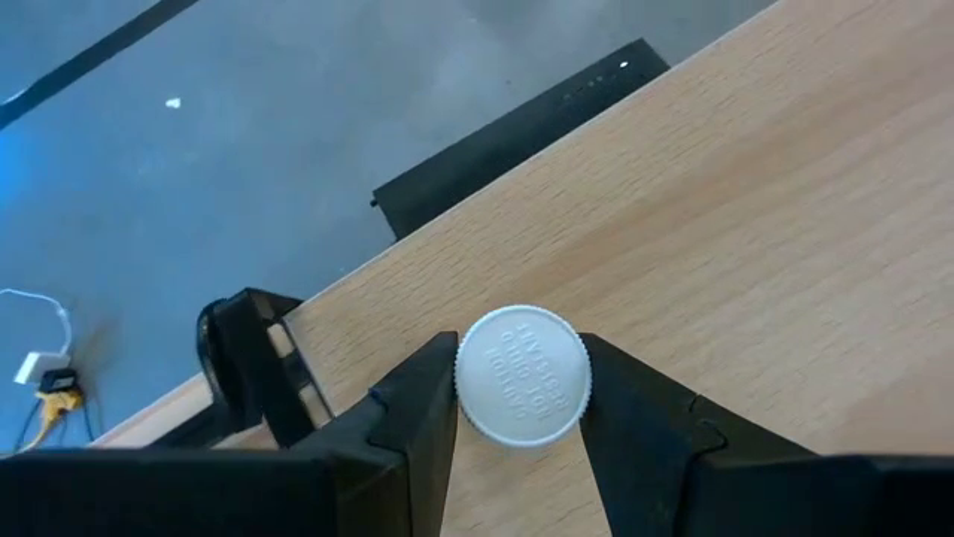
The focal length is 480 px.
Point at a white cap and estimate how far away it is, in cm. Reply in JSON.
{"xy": [522, 370], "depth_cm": 9.2}
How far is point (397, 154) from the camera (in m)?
1.208
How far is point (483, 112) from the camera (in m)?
1.195
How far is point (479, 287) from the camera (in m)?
0.154
